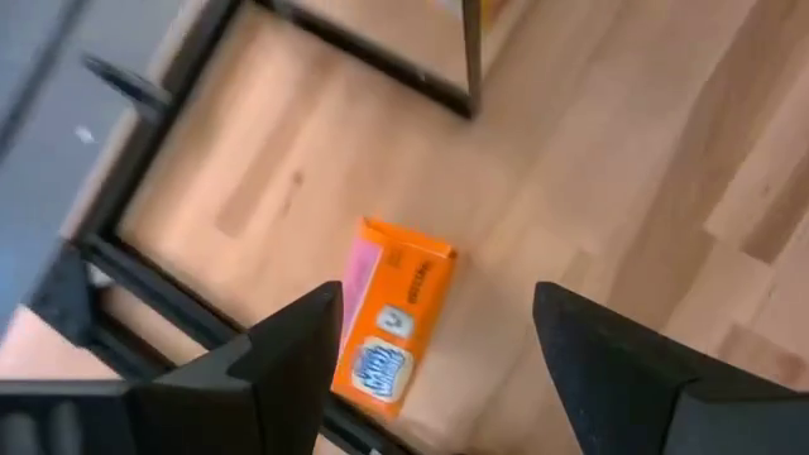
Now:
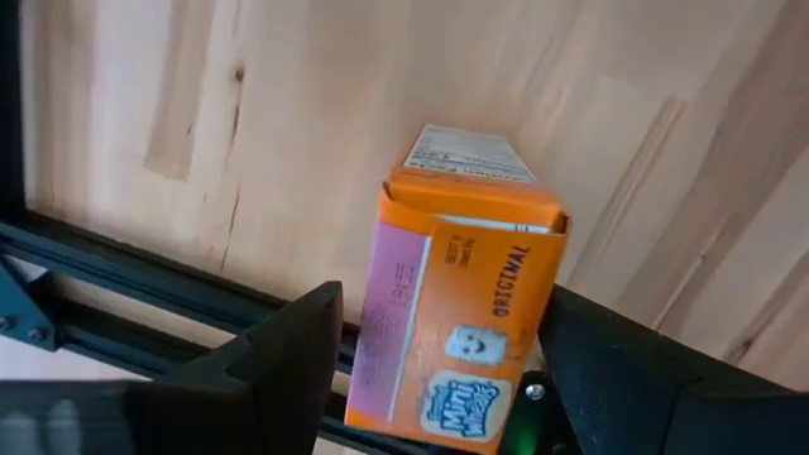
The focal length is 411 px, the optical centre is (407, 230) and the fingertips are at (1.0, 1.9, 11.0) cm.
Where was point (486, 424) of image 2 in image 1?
[393, 386]
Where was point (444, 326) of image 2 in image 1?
[379, 304]
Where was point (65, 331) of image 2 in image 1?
[97, 333]
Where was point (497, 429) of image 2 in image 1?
[400, 392]
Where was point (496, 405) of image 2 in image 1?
[401, 371]
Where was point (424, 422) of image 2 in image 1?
[353, 378]
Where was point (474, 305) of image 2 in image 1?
[398, 293]
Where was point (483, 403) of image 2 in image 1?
[394, 368]
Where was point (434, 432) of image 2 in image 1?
[358, 388]
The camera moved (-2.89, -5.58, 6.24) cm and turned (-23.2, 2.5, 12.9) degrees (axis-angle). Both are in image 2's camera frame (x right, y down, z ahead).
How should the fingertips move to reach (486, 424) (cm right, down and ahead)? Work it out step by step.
Same point in image 1: (393, 386)
Lens distortion: small
With the camera's turn undone = (393, 386) rotated by (23.2, -2.5, -12.9) degrees = (391, 215)
Parallax in y = 215 - 424 = -209 px
Pixels from centre = 215 - 230 = -15 px
Depth = (focal length * move down - pixels from centre * move ahead) / parallax = (411 * (-5.58) - (-15) * 6.24) / (-209) = (-2293.38 - (-93.6)) / (-209) = -2199.78 / (-209) = 10.5 cm
Right of the camera = (x - centre x) * depth / focal length = (486 - 407) * 10.5 / 411 = 2.0 cm
Down from the camera = (y - centre y) * depth / focal length = (424 - 230) * 10.5 / 411 = 5.0 cm
Offset = (right, down, depth) - fingertips = (2.0, 5.0, 10.5) - (1.0, 1.9, 11.0) = (1.0, 3.1, -0.5) cm
Between the fingers? no
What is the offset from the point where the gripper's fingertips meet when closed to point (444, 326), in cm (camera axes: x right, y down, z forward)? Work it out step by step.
Same point in image 1: (379, 304)
Lens distortion: small
With the camera's turn undone = (379, 304) rotated by (23.2, -2.5, -12.9) degrees = (359, 143)
Parallax in y = 143 - 326 = -183 px
Pixels from centre = 143 - 230 = -87 px
Depth = (focal length * move down - pixels from centre * move ahead) / parallax = (411 * (-5.58) - (-87) * 6.24) / (-183) = (-2293.38 - (-542.88)) / (-183) = -1750.5 / (-183) = 9.6 cm
Right of the camera = (x - centre x) * depth / focal length = (444 - 407) * 9.6 / 411 = 0.9 cm
Down from the camera = (y - centre y) * depth / focal length = (326 - 230) * 9.6 / 411 = 2.2 cm
Offset = (right, down, depth) - fingertips = (0.9, 2.2, 9.6) - (1.0, 1.9, 11.0) = (-0.1, 0.3, -1.4) cm
Between the fingers? yes
